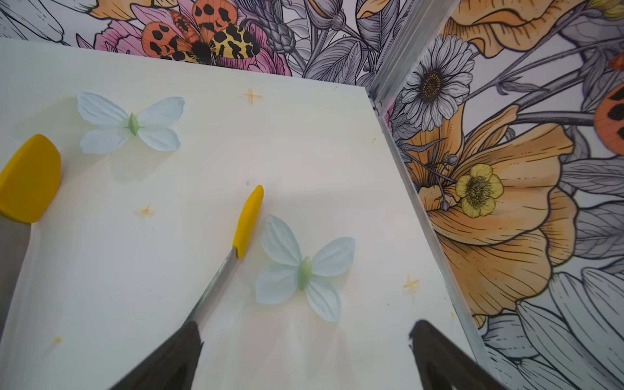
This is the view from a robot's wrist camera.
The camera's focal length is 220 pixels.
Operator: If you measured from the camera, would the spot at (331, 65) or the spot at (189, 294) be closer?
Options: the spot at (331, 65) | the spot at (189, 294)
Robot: the spot at (189, 294)
